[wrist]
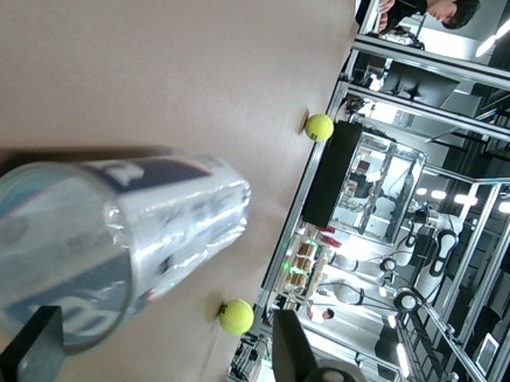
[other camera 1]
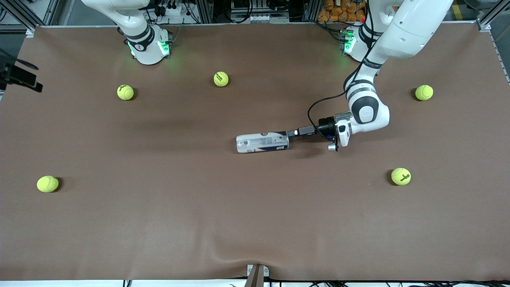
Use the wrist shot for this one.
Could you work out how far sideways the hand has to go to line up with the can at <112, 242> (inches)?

1 left

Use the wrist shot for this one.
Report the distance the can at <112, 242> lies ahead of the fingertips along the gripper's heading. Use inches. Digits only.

1

